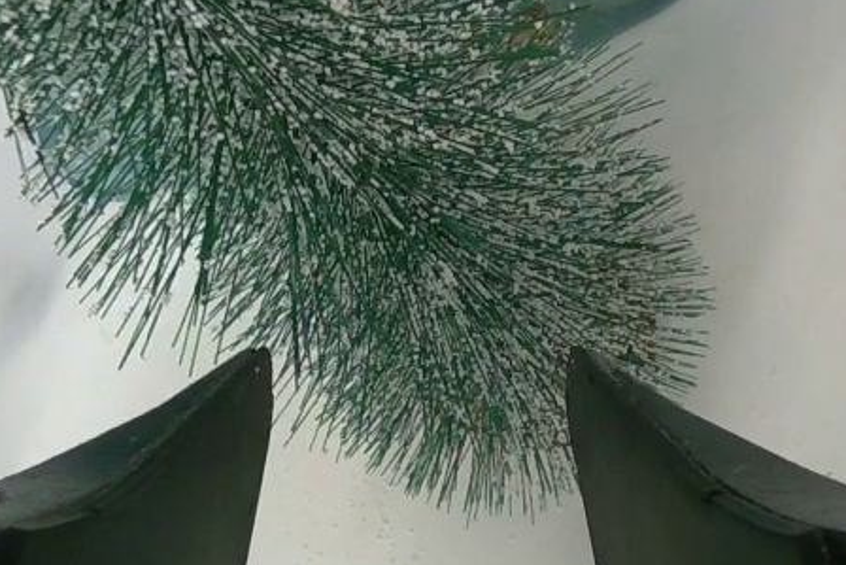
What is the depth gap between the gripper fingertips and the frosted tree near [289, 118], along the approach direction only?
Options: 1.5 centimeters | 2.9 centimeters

2.9 centimeters

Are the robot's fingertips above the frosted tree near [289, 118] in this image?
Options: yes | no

no

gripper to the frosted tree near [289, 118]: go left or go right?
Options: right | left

left

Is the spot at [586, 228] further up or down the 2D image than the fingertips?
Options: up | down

up

